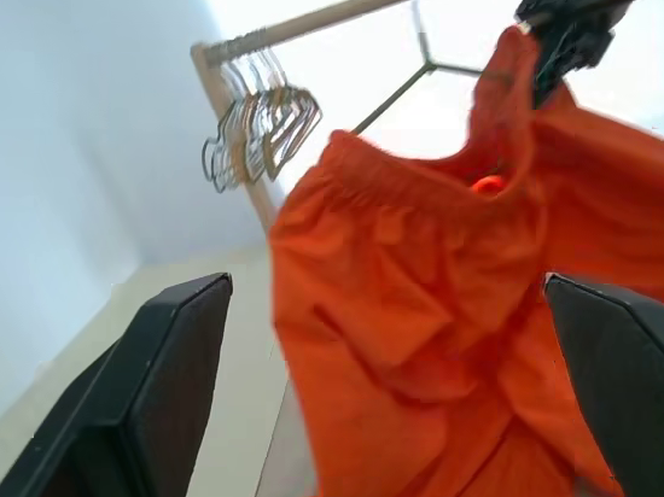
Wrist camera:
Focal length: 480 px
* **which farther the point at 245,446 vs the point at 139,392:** the point at 245,446
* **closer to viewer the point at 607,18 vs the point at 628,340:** the point at 628,340
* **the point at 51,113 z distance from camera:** 75.0 cm
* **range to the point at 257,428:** 42.3 cm
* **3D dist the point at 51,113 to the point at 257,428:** 62.0 cm
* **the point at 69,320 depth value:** 67.7 cm
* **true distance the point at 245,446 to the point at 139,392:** 38.1 cm
